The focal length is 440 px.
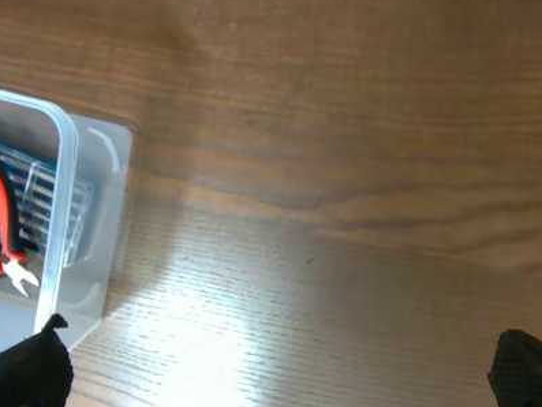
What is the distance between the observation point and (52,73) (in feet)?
1.115

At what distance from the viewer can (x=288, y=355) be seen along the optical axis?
1.104ft

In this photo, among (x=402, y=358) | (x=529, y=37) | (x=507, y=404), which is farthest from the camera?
(x=402, y=358)

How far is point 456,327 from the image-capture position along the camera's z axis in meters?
0.313

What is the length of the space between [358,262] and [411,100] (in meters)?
0.119

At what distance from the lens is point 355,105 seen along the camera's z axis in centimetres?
30.5

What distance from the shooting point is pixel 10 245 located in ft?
1.062

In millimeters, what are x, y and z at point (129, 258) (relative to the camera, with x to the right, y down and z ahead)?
(-111, 43, 349)

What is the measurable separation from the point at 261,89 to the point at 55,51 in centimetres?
16.3

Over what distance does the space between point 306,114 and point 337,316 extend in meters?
0.149

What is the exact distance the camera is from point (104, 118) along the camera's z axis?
0.337 meters

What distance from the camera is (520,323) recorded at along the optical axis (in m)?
0.305

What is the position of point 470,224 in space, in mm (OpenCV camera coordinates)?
(137, 15, 302)

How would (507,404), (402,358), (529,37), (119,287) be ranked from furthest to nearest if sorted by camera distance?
(119,287) → (402,358) → (529,37) → (507,404)

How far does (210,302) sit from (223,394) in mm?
76

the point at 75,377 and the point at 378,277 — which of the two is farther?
the point at 75,377

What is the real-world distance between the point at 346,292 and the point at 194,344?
12.6cm

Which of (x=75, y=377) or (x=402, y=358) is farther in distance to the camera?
(x=75, y=377)

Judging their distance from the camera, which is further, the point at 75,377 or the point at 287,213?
the point at 75,377

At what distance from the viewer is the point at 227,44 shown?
0.315 m

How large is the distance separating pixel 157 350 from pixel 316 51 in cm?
25.8

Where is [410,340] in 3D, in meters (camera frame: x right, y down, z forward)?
(0.101, 0.100, 0.320)

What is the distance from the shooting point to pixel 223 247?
33.5 centimetres
